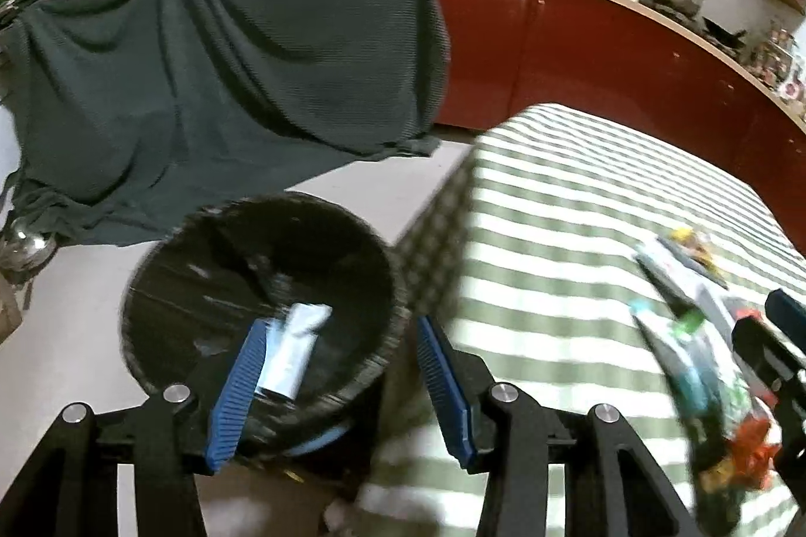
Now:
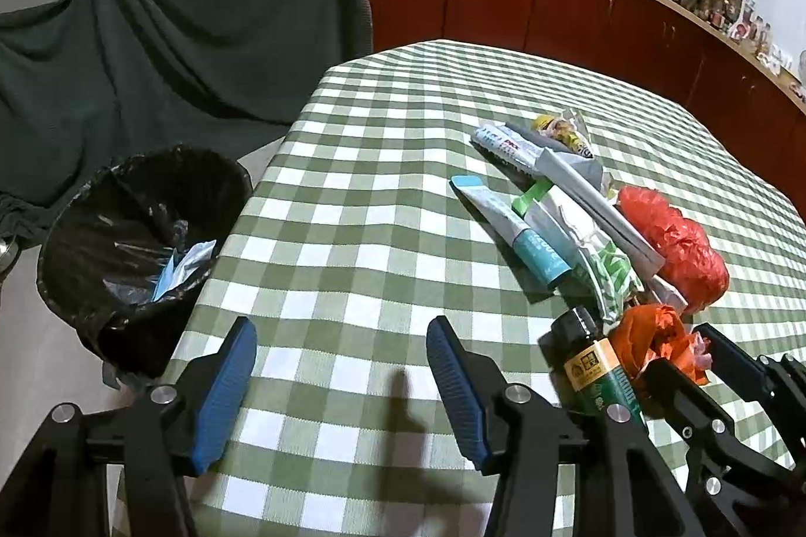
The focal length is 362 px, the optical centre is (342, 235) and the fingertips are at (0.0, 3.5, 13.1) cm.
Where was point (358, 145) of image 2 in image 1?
[543, 255]
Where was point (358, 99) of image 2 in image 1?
[523, 189]
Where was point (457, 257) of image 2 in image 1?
[640, 389]
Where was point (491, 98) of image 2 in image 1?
[631, 197]
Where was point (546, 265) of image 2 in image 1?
[698, 398]
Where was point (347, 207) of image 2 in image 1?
[556, 338]
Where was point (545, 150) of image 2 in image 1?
[700, 282]
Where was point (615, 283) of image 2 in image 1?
[737, 409]
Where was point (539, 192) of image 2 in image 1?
[694, 324]
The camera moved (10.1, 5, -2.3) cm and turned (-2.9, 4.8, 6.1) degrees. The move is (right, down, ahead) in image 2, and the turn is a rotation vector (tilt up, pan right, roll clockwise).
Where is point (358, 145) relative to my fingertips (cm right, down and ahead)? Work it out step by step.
Match in image 1: (543, 255)
Lens distortion: too large to triangulate
Depth ≈ 23.7 cm
Right of the camera = (x − centre x) × depth ÷ focal length = (358 − 342) × 23.7 ÷ 362 = 1.0 cm
Down from the camera = (y − centre y) × depth ÷ focal length = (145 − 235) × 23.7 ÷ 362 = -5.9 cm
From the fingertips = (right, down, depth) − fingertips = (1.0, -5.9, 23.7) − (0.0, 3.5, 13.1) = (1.0, -9.4, 10.6) cm
Would the fingertips close on that exact spot? no
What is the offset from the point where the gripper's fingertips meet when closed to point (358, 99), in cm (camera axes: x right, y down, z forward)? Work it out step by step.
Match in image 1: (523, 189)
Lens distortion: too large to triangulate
Depth ≈ 28.1 cm
Right of the camera ≈ 1.3 cm
Down from the camera ≈ -11.0 cm
From the fingertips = (right, down, depth) − fingertips = (1.3, -11.0, 28.1) − (0.0, 3.5, 13.1) = (1.3, -14.5, 15.0) cm
Would the fingertips close on that exact spot? no
